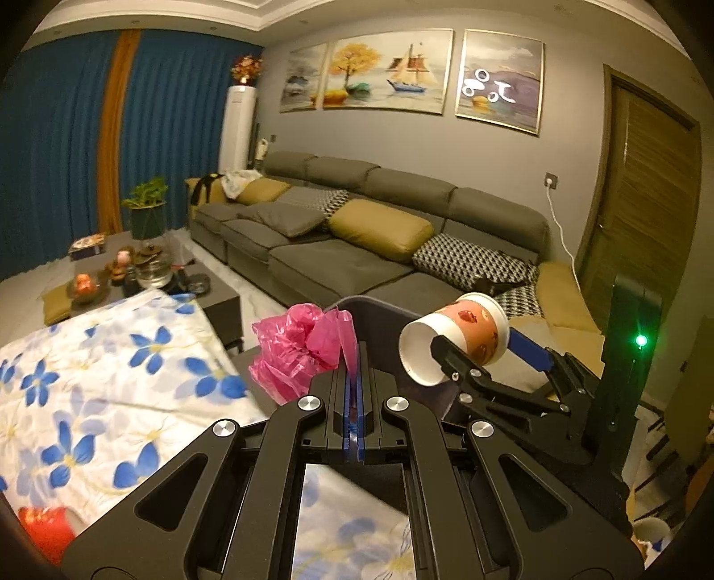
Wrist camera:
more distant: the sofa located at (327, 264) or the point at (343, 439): The sofa located at (327, 264)
